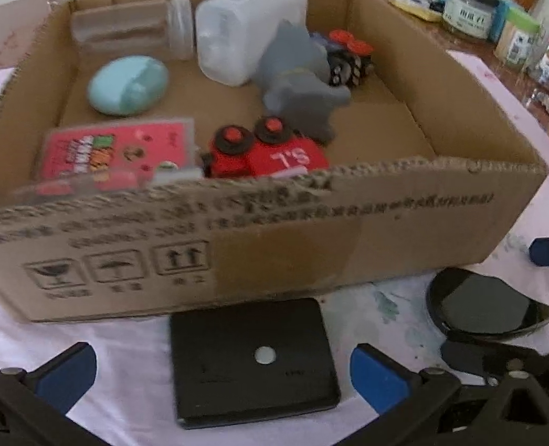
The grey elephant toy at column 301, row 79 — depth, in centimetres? Depth: 19.7 cm.
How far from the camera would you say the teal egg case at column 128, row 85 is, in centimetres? Roughly 21.8 cm.
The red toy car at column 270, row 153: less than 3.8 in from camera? no
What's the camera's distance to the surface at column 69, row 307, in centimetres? I'd say 14.4 cm.
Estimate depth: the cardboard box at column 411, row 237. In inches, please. 6.1 in, roughly.
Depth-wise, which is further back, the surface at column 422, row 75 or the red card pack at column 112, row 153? That would be the surface at column 422, row 75.
